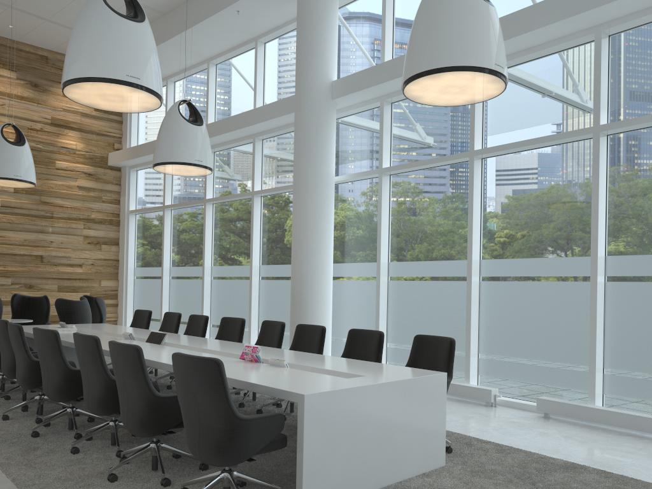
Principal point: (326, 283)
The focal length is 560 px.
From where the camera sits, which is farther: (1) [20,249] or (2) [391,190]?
(1) [20,249]

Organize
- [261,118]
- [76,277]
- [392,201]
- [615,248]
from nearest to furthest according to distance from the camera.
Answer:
[615,248], [392,201], [261,118], [76,277]

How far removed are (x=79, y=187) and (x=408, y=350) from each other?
368 inches

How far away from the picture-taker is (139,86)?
493cm

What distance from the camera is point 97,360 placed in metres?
4.43

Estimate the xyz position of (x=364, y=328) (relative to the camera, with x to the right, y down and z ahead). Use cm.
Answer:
(60, 70, 885)

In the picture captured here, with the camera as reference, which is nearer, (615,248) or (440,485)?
(440,485)

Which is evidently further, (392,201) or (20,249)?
(20,249)

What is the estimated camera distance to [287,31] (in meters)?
10.3

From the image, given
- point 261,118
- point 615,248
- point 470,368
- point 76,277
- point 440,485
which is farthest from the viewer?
point 76,277

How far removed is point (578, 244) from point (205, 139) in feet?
17.2

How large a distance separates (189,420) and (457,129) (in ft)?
18.9

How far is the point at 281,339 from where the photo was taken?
6678 mm

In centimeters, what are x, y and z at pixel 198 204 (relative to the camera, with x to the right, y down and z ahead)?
(-272, -169, 1203)

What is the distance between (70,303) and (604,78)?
27.0 ft

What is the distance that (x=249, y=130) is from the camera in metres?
10.5

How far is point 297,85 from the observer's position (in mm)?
8771

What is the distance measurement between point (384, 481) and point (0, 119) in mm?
12283

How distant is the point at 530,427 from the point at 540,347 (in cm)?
124

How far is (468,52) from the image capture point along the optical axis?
4368 mm

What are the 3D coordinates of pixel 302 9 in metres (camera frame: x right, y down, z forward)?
(-0.37, -4.22, 8.70)

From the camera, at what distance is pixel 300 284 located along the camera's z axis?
8.61 meters

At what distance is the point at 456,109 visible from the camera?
25.2ft
